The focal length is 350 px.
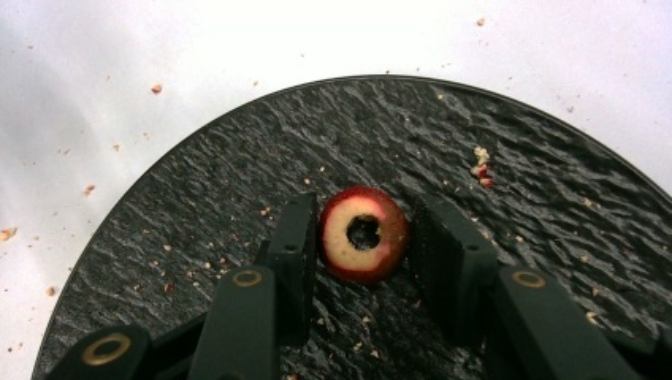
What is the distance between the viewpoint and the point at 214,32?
0.526ft

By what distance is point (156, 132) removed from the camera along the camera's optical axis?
153mm

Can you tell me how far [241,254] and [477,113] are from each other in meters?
0.092

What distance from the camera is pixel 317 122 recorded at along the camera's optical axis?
12.0 centimetres

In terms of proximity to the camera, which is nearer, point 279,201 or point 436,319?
point 436,319

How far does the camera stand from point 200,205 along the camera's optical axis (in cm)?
12.2

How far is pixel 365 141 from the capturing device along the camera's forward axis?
0.386 feet

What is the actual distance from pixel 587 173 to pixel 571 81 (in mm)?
47

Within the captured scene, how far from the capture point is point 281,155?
0.121 metres

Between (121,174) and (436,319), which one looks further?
(121,174)

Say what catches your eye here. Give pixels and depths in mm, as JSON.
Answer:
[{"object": "black plate", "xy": [515, 143], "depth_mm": 107}]

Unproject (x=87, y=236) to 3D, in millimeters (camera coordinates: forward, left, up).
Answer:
(146, 106, -20)

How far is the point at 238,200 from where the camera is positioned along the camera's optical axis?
12.2 centimetres

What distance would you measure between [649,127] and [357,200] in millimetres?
108

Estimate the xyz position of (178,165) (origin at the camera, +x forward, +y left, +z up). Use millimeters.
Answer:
(122, 56, 9)

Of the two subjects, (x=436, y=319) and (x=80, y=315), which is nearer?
(x=436, y=319)

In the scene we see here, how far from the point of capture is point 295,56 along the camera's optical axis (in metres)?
0.150

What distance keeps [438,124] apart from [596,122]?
0.203 ft
